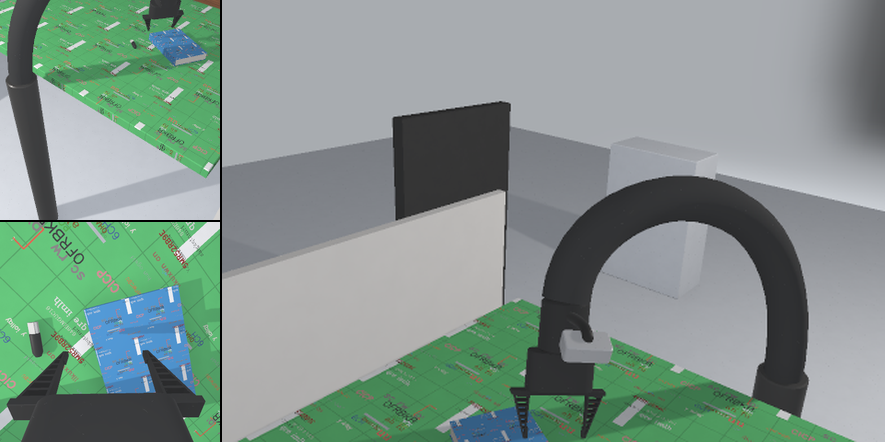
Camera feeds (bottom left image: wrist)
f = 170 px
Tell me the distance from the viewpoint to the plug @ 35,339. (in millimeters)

213mm

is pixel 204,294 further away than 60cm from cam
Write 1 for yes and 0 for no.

0

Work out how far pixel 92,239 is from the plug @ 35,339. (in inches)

5.8in

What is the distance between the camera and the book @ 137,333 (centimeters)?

21.8cm

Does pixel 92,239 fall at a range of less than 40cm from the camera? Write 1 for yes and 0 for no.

1

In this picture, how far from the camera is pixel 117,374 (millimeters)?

224mm

